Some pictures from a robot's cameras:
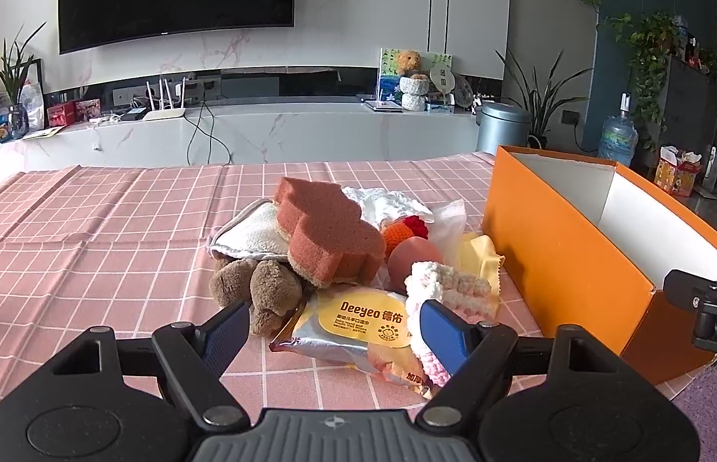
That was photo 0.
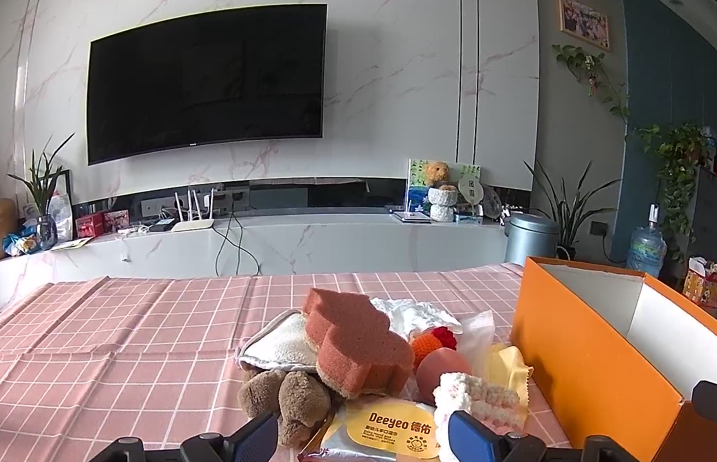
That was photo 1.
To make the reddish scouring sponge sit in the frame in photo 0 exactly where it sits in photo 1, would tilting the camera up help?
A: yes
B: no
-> A: yes
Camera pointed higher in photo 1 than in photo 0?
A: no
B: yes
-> B: yes
